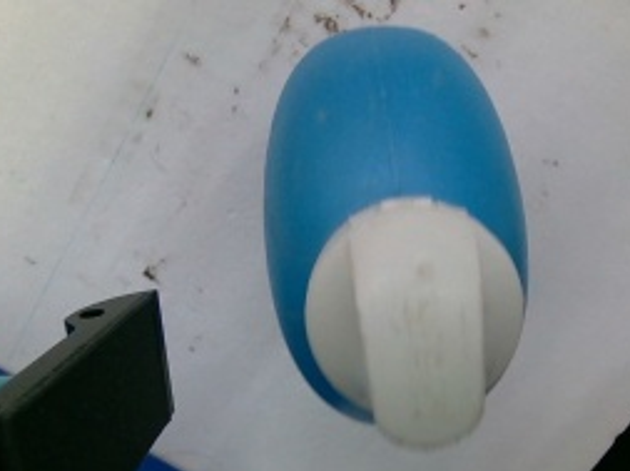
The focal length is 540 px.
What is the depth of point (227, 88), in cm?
25.0
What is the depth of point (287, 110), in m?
0.11
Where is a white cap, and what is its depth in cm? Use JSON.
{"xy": [414, 292], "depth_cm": 7.1}
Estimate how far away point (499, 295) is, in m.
0.08
